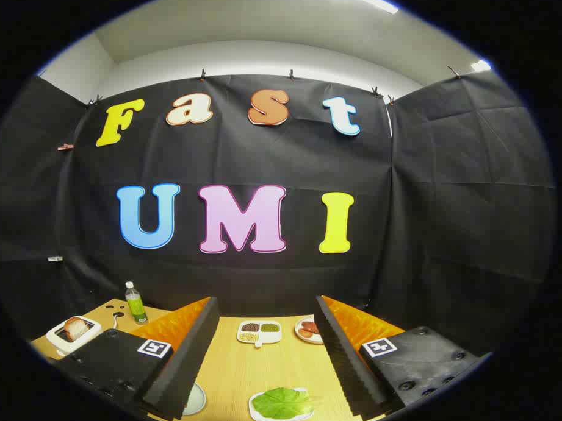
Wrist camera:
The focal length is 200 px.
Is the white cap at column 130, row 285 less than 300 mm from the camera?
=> No
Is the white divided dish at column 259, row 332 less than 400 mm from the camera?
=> No
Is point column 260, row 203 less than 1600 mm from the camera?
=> Yes
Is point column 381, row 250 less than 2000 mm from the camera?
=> Yes
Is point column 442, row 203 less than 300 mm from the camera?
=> No
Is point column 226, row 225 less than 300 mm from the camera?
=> No
